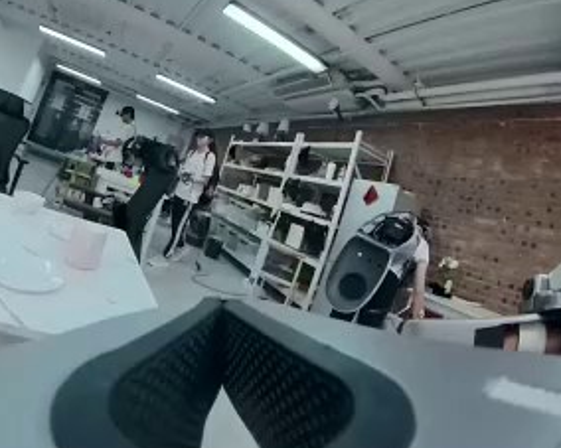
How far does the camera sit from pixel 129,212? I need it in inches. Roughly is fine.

Along the camera's viewing axis, pixel 129,212 is 64 in out.

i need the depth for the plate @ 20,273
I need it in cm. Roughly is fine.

The plate @ 20,273 lies at roughly 44 cm from the camera.

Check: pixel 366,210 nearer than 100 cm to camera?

no

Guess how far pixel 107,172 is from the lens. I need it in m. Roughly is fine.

The depth of pixel 107,172 is 2.36 m.

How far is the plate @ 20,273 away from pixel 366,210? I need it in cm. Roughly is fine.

The distance from the plate @ 20,273 to pixel 366,210 is 277 cm.

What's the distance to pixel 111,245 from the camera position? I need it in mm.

From the viewpoint of this photo, pixel 111,245 is 814 mm away.

